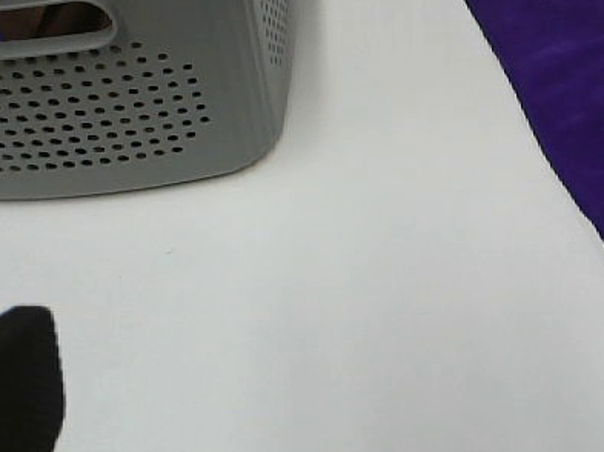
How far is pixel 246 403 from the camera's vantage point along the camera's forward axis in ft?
1.233

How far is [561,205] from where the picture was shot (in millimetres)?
414

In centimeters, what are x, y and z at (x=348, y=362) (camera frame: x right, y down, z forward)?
(2.3, 6.6, 38.0)

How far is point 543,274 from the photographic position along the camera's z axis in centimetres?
39.1

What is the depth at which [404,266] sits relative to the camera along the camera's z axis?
15.97 inches

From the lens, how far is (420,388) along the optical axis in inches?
14.41

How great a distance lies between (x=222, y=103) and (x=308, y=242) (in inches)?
3.52

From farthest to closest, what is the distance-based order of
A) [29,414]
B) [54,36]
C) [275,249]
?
[275,249]
[54,36]
[29,414]

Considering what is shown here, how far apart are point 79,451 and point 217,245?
122mm

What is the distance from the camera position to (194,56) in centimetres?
37.1

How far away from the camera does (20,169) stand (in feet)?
1.417

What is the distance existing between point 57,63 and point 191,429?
183mm

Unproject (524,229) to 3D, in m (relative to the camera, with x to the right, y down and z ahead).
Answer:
(0.122, 0.002, 0.409)

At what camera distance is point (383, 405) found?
1.196 feet

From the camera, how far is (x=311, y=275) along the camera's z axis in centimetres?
41.1

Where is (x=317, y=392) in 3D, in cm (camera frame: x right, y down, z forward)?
(0.8, 7.9, 37.3)

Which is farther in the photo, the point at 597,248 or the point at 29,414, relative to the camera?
the point at 597,248

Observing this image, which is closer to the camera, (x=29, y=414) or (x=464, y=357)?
(x=29, y=414)

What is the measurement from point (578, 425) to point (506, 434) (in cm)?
3.3

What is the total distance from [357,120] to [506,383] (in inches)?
7.47

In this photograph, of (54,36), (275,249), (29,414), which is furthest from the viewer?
(275,249)

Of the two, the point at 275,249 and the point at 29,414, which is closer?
the point at 29,414

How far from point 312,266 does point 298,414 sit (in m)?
0.081
